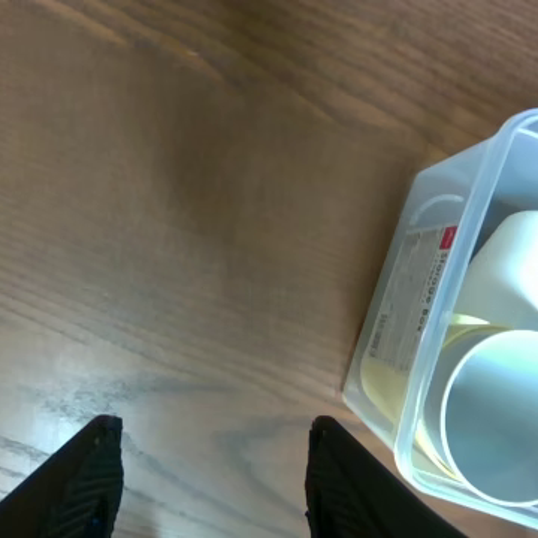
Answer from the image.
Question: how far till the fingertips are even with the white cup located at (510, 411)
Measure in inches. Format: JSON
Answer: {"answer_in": 4.1}

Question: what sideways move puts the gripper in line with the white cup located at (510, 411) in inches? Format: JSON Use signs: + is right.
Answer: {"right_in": 5.6}

